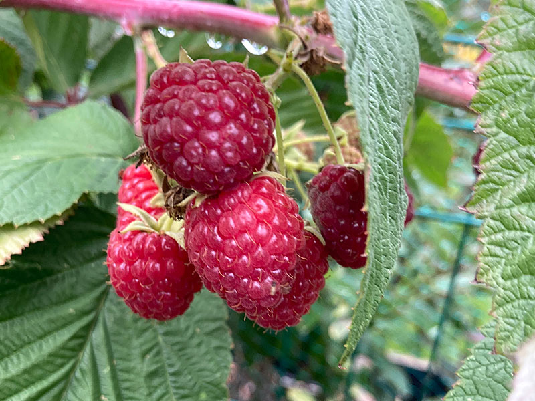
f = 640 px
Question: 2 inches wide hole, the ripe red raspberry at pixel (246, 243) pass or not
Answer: Yes

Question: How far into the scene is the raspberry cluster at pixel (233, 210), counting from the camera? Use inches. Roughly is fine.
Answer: It's about 4 inches away.

